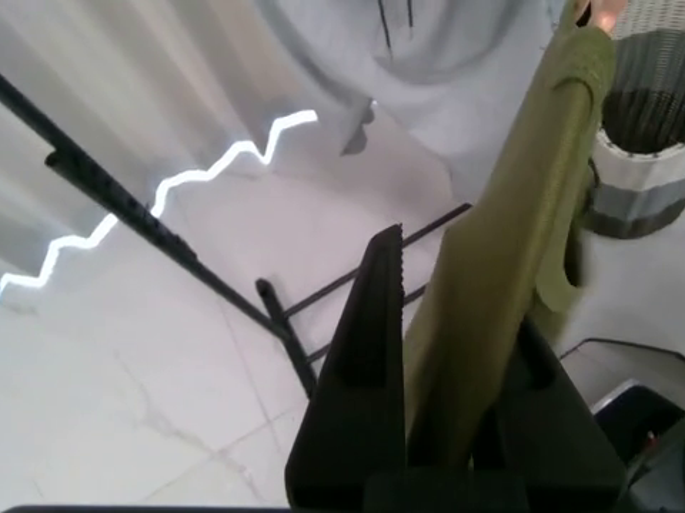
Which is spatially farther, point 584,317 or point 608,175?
point 584,317

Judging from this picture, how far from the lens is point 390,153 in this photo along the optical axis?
55.65 inches

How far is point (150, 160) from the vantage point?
1477 millimetres

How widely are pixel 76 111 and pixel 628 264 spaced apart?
56.92 inches

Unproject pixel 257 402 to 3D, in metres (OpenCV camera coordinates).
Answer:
(-0.203, 0.359, 1.158)

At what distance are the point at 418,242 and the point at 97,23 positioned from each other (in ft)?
3.041

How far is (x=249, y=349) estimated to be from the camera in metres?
1.230

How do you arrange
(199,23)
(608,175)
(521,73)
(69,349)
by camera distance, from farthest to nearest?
(69,349) > (199,23) > (608,175) > (521,73)

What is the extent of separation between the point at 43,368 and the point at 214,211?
0.637m

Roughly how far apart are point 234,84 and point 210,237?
45.1 cm

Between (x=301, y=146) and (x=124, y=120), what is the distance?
0.501m

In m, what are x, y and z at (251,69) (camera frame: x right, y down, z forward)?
(-0.255, -0.540, 1.364)

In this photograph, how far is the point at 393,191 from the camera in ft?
4.437

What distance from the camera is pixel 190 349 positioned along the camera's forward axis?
50.14 inches

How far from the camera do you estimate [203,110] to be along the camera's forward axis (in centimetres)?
141.7

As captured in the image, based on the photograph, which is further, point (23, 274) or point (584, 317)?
point (23, 274)

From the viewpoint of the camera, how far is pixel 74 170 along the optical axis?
584mm

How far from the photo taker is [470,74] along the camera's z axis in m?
0.655

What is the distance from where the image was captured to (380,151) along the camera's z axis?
1425mm

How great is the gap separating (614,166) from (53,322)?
4.941 ft

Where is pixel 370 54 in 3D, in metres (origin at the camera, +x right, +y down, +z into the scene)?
(0.043, -0.298, 0.685)

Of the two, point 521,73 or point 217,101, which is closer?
point 521,73

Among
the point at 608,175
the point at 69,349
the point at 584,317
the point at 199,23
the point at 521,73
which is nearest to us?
the point at 521,73
